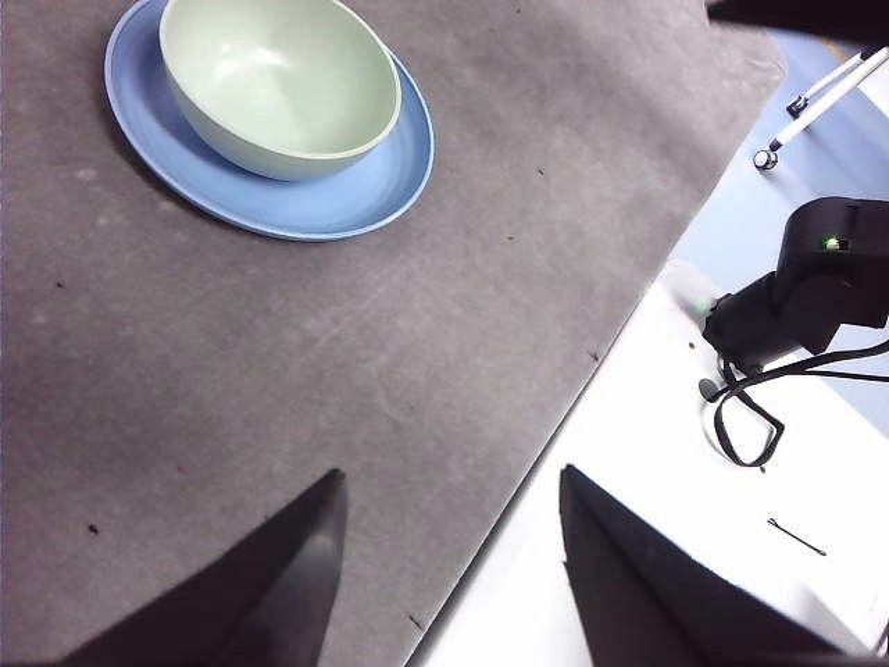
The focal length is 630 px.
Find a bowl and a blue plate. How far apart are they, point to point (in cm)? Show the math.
Bowl: pixel (285, 84), depth ≈ 43.0 cm
Blue plate: pixel (350, 202), depth ≈ 41.2 cm
Gap across the image ≈ 9.6 cm
Depth gap = 43.0 - 41.2 = 1.8 cm
Distance = √(gap across the image² + depth gap²) = √(9.6² + 1.8²) = 9.8 cm
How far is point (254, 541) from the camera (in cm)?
9.3
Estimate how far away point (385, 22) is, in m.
0.506
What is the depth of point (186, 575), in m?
0.289
